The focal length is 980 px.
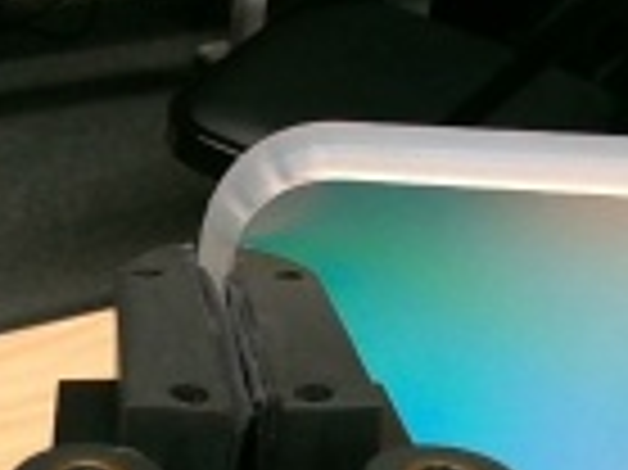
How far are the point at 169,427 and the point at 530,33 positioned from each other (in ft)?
2.359

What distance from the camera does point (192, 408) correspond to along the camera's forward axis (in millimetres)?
80

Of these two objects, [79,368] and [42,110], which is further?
[42,110]

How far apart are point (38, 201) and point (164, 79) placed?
1.505 feet

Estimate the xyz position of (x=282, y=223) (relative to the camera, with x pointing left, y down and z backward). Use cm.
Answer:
(0.4, -0.1, -12.3)

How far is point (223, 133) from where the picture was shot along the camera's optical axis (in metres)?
0.971

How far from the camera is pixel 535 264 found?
0.437 ft

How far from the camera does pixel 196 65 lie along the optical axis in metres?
1.940

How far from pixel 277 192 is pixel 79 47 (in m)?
1.914

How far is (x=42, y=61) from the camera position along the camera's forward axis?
1882 mm

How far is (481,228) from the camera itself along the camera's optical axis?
0.426ft

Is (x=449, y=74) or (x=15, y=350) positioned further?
(x=449, y=74)

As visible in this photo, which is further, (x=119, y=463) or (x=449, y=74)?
(x=449, y=74)

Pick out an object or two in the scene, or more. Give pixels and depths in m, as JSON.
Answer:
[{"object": "phone case", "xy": [548, 336], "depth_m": 0.139}]

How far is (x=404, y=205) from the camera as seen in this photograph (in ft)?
0.414

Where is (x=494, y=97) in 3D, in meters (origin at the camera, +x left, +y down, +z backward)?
(-0.132, -0.102, -0.791)

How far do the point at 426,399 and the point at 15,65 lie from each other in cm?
185.0

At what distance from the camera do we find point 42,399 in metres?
0.394
